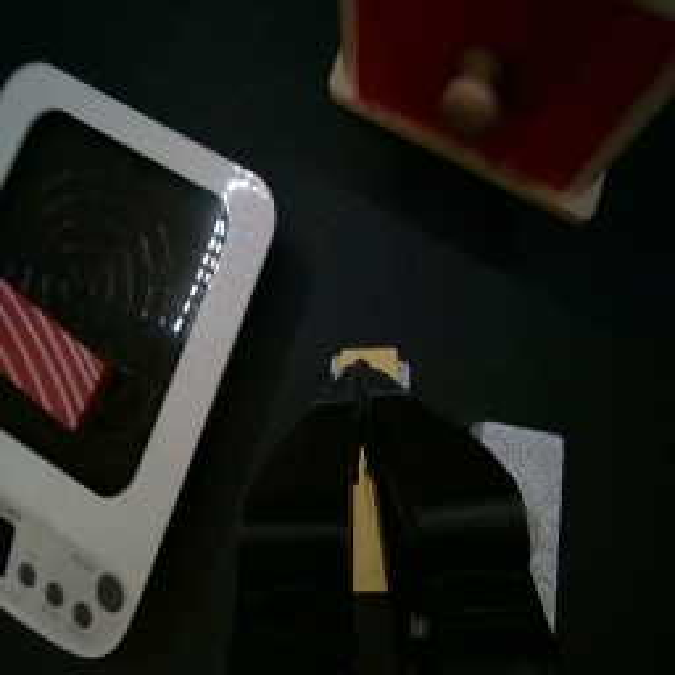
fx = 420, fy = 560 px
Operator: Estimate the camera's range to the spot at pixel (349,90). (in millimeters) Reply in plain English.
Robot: The spot at pixel (349,90) is at a depth of 220 mm.
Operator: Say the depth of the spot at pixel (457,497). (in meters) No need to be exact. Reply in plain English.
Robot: The spot at pixel (457,497) lies at roughly 0.07 m from the camera.
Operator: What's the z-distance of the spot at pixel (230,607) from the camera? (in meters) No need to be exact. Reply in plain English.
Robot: The distance from the camera to the spot at pixel (230,607) is 0.19 m.
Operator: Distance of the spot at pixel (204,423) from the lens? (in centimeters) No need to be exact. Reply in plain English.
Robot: The distance from the camera to the spot at pixel (204,423) is 18 cm.
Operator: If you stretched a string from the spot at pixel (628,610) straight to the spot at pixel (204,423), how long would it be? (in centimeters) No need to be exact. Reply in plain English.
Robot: The distance from the spot at pixel (628,610) to the spot at pixel (204,423) is 19 cm.
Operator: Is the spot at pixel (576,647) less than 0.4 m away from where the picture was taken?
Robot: yes
